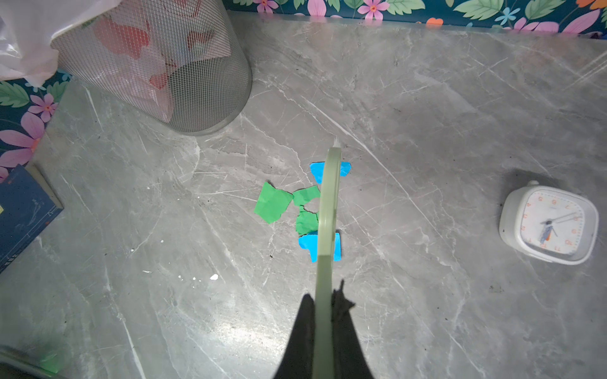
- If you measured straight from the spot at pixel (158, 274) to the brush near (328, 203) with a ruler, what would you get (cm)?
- 40.6 cm.
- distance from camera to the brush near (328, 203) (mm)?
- 111 mm.
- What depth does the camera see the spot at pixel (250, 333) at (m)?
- 0.331 m.
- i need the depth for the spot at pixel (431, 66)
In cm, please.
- 40.8 cm.
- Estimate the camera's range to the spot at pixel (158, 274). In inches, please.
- 14.5 in.
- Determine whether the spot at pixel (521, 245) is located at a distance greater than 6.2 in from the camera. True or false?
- True.
